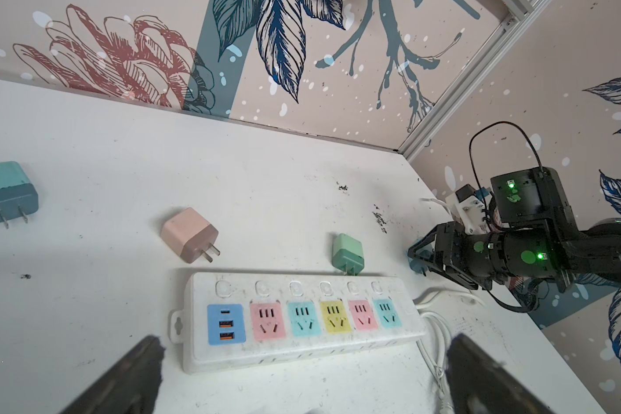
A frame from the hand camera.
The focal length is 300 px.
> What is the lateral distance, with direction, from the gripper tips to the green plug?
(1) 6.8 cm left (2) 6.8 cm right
(2) 6.8 cm right
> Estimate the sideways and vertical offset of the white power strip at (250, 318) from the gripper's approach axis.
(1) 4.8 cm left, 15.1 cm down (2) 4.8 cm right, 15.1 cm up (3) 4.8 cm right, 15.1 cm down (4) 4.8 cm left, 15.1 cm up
(1) 4.8 cm left, 15.1 cm down
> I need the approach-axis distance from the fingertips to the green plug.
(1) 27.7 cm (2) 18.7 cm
(1) 27.7 cm
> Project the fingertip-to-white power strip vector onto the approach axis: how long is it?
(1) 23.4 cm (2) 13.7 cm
(2) 13.7 cm
